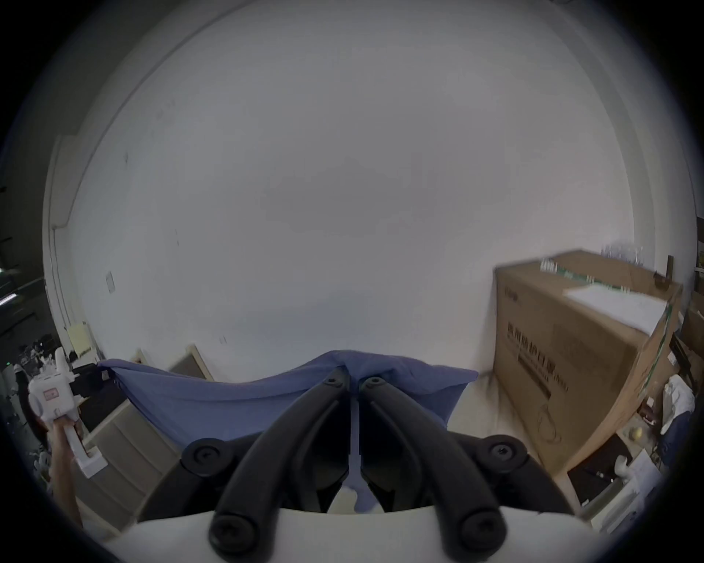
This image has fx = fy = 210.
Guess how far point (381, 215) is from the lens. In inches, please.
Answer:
It's roughly 26.7 in from the lens.
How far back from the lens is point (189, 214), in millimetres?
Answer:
I'd estimate 753 mm.
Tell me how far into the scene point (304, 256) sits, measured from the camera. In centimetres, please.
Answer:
Its depth is about 74.5 cm.
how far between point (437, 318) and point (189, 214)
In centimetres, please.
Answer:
Around 118.7 cm.
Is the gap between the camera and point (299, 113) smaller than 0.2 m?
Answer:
Nope.
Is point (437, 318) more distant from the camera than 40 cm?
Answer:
Yep.
